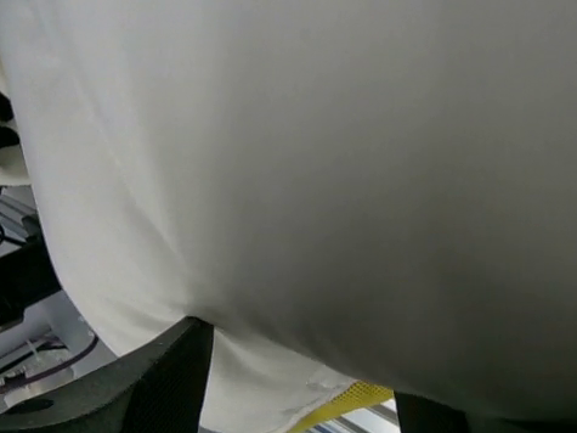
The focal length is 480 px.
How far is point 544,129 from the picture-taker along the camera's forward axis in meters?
0.064

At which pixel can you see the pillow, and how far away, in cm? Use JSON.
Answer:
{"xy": [384, 170], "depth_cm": 8.2}

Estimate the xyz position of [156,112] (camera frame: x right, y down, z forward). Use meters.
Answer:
(-0.033, -0.026, 0.123)

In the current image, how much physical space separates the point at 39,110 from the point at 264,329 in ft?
0.368

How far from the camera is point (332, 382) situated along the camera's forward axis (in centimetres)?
13.2

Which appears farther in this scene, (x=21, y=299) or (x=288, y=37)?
(x=21, y=299)

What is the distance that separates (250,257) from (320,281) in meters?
0.020

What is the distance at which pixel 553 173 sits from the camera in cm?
6.4

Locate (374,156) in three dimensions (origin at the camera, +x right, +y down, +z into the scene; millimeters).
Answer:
(15, -10, 83)

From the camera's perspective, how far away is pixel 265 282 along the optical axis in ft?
0.360

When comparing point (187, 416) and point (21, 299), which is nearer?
point (187, 416)

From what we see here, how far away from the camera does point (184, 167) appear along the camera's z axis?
0.391 ft

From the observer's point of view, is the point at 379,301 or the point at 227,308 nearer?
the point at 379,301

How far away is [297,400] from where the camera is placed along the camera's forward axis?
0.144 metres

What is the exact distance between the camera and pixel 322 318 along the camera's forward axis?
0.332 feet

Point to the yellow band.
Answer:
[341,404]

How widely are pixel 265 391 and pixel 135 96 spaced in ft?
0.303

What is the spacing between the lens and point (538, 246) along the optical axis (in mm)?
66

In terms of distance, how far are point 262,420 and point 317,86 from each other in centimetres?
11.6
